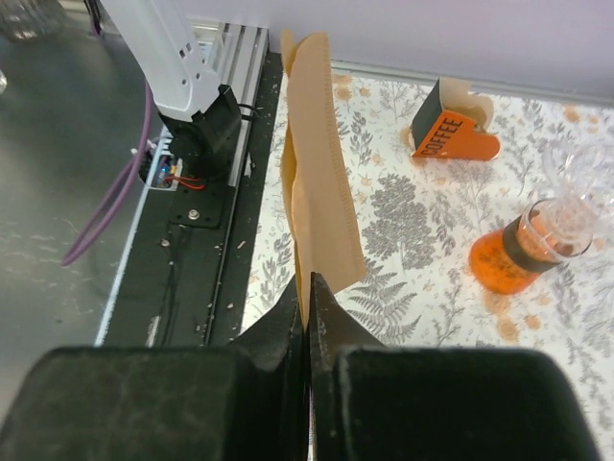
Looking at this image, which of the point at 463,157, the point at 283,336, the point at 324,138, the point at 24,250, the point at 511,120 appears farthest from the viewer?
the point at 511,120

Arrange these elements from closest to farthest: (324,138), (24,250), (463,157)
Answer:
(324,138) → (24,250) → (463,157)

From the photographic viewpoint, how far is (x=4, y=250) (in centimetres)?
48.9

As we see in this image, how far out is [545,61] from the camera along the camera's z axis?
0.69m

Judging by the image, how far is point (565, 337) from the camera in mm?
496

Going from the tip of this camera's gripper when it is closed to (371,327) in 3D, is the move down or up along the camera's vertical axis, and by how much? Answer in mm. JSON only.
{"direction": "down", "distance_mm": 100}

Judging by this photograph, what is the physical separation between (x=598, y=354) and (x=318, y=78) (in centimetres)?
55.0

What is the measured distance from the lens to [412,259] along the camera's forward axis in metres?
0.53

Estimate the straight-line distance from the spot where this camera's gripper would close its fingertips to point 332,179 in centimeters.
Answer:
5.3

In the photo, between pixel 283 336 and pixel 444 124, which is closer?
pixel 283 336

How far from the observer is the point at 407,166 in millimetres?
589

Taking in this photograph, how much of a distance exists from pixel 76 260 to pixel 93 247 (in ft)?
0.09

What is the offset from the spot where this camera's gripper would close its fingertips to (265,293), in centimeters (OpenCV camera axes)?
(-5.8, 5.7, 34.3)

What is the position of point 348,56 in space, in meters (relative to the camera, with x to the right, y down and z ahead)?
(0.073, -0.345, 0.724)

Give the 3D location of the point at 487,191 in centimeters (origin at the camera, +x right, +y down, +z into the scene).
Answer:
(27.5, -6.7, 58.1)

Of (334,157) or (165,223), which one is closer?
(334,157)

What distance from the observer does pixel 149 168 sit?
0.56 metres

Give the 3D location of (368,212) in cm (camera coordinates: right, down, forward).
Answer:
(8.5, -3.2, 55.1)

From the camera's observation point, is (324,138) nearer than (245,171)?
Yes

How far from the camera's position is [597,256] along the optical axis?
548mm

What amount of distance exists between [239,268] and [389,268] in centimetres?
20.5

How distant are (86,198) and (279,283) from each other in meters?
0.30

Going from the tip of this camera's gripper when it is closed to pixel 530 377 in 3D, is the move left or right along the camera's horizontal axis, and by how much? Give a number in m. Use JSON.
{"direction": "right", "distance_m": 0.020}

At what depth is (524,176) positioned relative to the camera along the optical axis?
598 mm

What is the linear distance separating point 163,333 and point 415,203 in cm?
39.2

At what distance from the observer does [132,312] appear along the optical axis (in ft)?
1.53

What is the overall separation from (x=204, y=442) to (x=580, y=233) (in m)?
0.46
